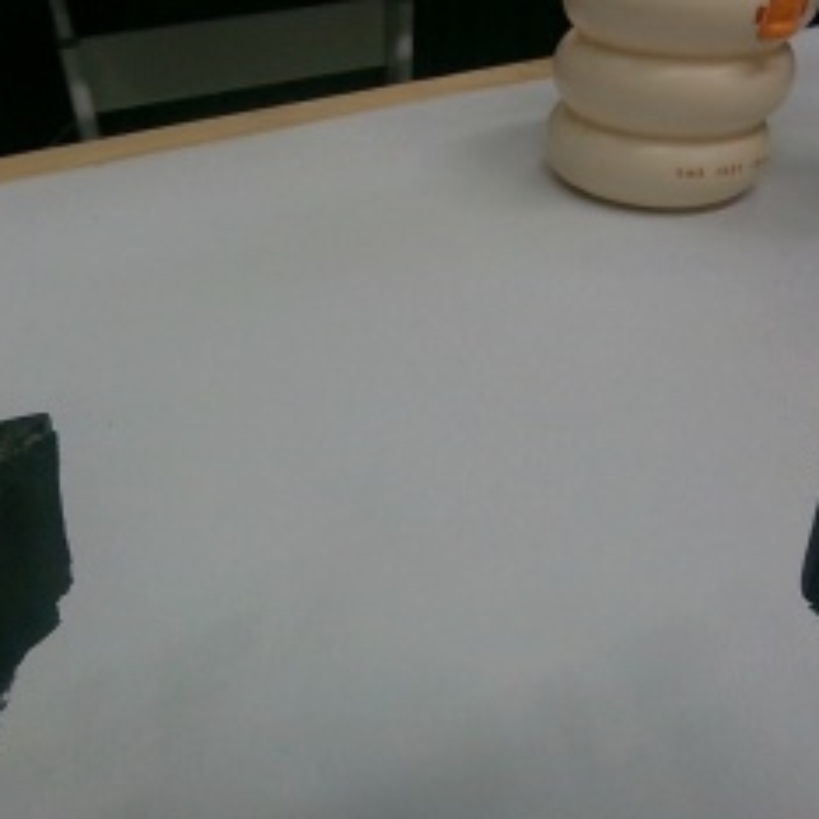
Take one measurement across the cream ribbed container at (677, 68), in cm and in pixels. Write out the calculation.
True size ~ 9.0 cm
Edge pixels: (558, 105), (775, 105)
Size in pixels = 775 - 558 = 217 px
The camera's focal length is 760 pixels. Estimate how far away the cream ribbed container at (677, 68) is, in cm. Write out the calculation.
Distance = focal length * true size / size in pixels = 760 * 9.0 / 217 = 31.5 cm
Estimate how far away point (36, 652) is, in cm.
17.4
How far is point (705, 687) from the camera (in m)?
0.17
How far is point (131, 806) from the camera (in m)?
0.15
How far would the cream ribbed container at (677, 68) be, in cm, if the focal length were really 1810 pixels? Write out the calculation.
Distance = focal length * true size / size in pixels = 1810 * 9.0 / 217 = 75.1 cm
